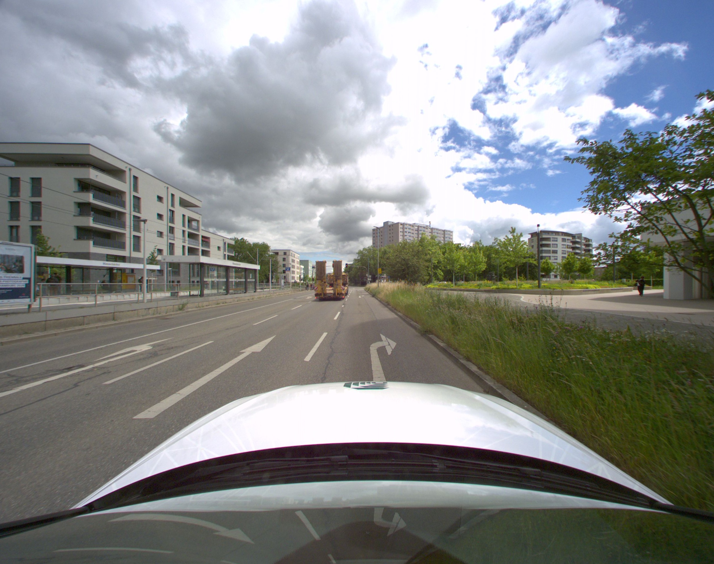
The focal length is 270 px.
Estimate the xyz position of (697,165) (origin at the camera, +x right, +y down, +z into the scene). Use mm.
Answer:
(4072, -1381, 3240)

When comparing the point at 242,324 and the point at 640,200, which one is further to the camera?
the point at 242,324

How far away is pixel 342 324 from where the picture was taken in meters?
9.80

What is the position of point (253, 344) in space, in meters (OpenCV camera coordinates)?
(-2.77, 1.62, 6.77)

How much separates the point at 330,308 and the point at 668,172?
14373 millimetres

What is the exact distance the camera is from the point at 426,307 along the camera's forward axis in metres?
9.66

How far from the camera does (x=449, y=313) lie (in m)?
7.14

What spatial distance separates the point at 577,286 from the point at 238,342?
104 feet

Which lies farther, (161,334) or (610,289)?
(610,289)

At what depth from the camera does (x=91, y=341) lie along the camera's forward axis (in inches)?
305

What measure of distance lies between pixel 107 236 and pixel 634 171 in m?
51.2

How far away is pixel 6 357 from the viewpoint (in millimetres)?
6048

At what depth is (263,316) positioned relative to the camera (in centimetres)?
1310

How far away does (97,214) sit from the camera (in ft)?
123

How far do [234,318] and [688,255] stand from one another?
13619 mm

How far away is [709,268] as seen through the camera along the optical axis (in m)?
3.31

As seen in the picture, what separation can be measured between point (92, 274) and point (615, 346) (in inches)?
1825

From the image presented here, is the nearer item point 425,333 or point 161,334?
point 425,333

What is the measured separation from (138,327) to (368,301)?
49.4 ft

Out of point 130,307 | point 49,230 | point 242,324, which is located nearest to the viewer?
point 242,324

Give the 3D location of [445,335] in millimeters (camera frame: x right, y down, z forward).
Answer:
(1858, 1199, 5931)

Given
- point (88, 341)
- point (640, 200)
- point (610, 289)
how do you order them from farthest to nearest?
point (610, 289), point (88, 341), point (640, 200)

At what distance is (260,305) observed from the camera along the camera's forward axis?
20381 mm
